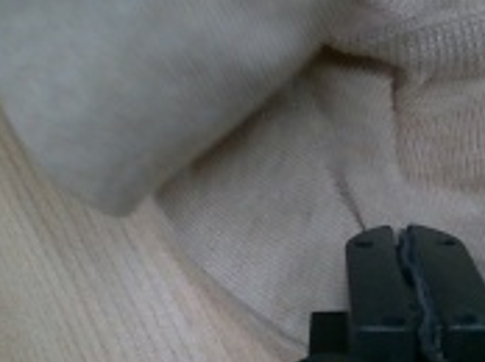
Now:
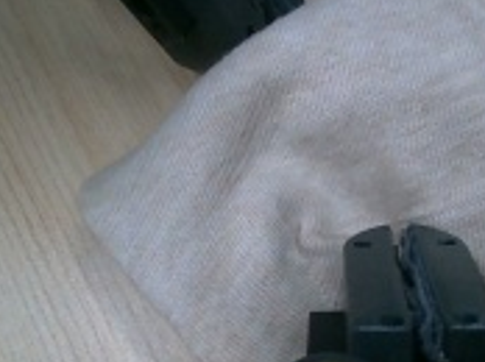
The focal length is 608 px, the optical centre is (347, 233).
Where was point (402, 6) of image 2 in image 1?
out of view
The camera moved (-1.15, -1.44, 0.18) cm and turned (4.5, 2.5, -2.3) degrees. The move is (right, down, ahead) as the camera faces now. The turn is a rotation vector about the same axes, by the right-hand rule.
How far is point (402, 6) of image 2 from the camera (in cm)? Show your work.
Match in image 1: out of view, so can't triangulate
Estimated depth: about 9.8 cm
